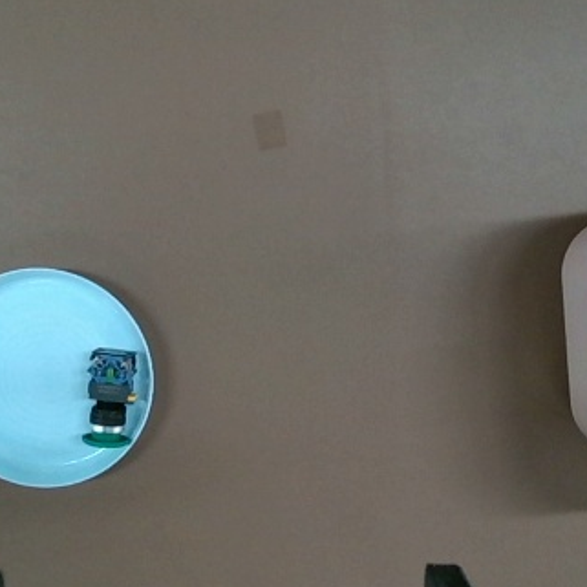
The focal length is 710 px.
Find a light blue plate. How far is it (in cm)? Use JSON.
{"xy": [11, 395], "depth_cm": 60.0}
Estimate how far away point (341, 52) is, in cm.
57.2
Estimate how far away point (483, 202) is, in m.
0.58
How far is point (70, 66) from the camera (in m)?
0.57
